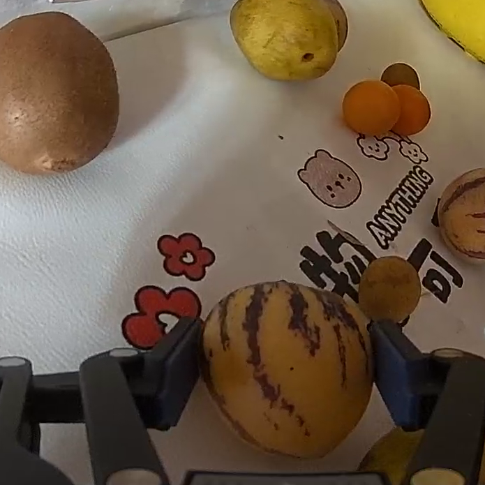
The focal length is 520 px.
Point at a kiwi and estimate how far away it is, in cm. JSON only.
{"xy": [47, 93], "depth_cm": 15.5}
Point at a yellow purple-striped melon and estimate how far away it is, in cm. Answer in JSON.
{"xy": [288, 366], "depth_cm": 12.3}
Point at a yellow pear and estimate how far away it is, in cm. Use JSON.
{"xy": [288, 31], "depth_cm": 25.9}
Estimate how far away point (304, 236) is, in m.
0.229
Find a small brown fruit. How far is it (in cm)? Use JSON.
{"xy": [389, 289], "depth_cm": 20.5}
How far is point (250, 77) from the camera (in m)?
0.286
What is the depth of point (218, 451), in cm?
15.0
